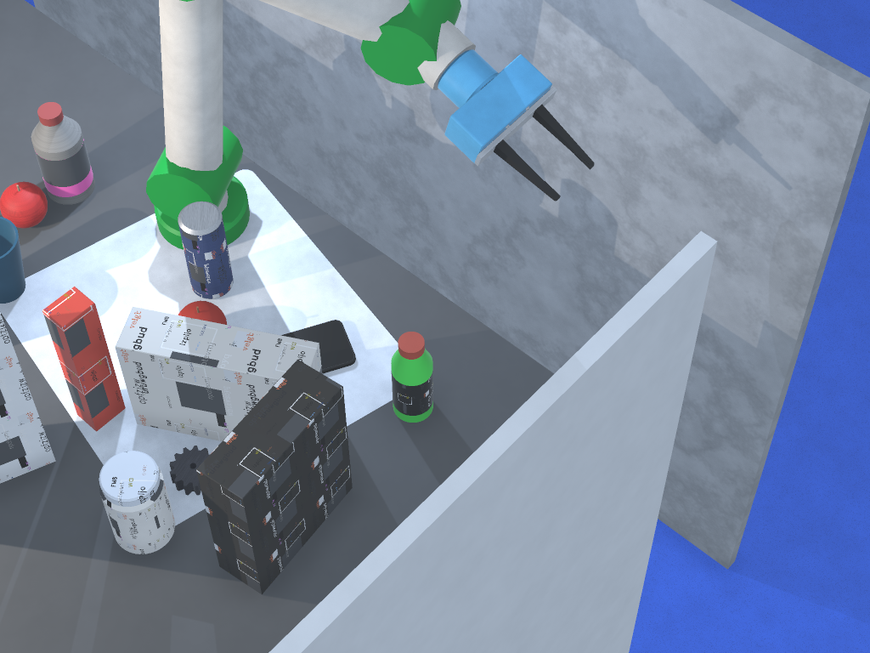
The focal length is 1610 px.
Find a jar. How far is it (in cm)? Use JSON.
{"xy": [137, 502], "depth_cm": 172.0}
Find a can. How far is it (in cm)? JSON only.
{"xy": [206, 249], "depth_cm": 193.9}
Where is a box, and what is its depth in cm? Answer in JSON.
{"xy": [277, 475], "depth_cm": 165.7}
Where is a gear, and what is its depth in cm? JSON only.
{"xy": [187, 469], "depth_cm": 185.2}
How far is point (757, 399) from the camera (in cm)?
222.2
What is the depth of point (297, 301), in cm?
202.0
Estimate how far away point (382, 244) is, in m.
2.70
